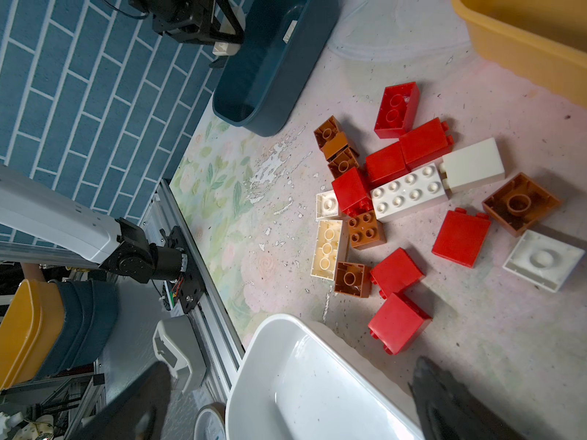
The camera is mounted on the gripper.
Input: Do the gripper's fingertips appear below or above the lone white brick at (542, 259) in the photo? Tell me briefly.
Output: The gripper's fingertips appear below the lone white brick at (542, 259) in the photo.
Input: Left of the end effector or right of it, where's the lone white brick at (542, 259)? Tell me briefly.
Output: Right, that's it.
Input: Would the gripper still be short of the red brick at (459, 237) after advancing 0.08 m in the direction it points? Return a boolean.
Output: True
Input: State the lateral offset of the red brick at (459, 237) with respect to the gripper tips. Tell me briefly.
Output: 0.148 m to the right, more or less.
